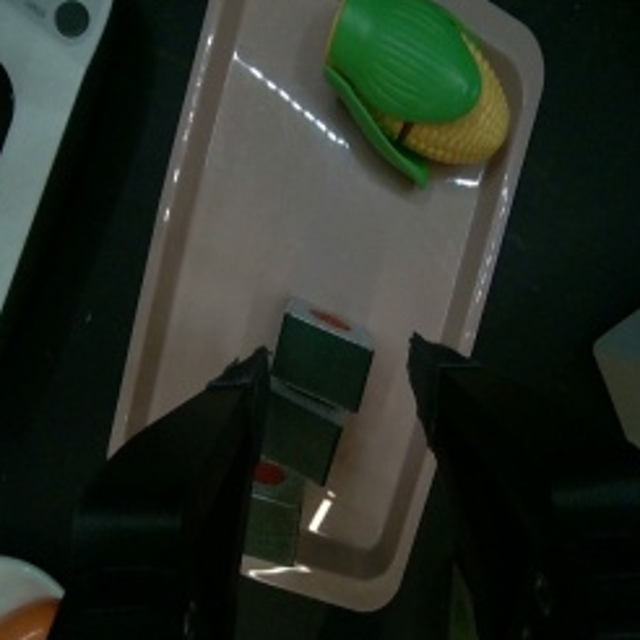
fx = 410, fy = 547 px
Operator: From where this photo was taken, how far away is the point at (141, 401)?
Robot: Estimated at 19.5cm.
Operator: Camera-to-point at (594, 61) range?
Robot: It's roughly 18.3cm from the lens.
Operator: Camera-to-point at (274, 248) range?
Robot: 19.2cm from the camera.
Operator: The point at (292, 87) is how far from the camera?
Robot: 18.6cm, roughly.
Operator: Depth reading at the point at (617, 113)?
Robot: The camera is 18.4cm from the point at (617, 113).
